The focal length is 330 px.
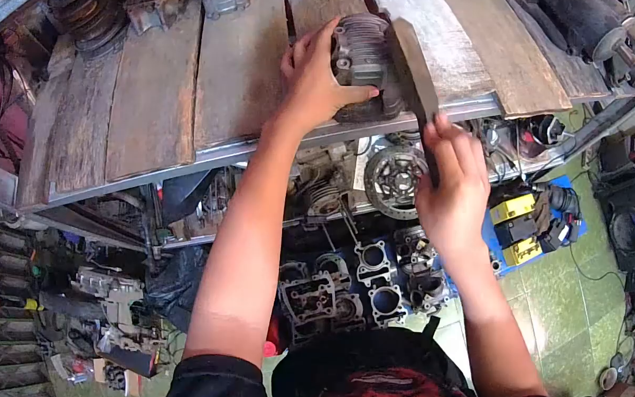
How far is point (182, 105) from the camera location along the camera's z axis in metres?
0.493

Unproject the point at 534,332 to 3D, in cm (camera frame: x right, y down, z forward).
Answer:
(110.4, 73.3, 132.2)

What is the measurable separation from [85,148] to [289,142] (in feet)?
1.331

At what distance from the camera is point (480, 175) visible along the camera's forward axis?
1.033 ft

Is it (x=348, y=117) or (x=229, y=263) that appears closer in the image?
(x=229, y=263)

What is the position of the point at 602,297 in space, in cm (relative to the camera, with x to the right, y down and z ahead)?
(164.2, 63.0, 129.9)

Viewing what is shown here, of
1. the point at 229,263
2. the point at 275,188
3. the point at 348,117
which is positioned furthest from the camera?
the point at 348,117

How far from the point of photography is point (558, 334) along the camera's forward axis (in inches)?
51.01

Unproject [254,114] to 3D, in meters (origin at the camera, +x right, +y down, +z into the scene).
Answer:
(-0.097, -0.125, 0.476)

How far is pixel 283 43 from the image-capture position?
20.92 inches

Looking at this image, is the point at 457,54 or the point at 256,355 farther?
the point at 457,54

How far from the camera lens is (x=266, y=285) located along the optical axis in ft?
1.180

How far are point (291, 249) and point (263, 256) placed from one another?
4.410 feet

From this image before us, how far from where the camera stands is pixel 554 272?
1.395 m

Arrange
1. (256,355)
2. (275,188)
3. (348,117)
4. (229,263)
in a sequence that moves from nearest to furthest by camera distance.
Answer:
(256,355), (229,263), (275,188), (348,117)

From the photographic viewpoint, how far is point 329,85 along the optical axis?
410 millimetres

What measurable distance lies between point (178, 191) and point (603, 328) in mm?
2216

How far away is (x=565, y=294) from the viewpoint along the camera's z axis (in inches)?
52.78

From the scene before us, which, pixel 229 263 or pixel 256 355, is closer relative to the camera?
pixel 256 355

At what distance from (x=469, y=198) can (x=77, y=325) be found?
1.952 m

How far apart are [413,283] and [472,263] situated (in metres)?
0.612

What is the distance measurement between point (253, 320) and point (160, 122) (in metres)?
0.348

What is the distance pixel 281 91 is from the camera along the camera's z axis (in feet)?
1.606
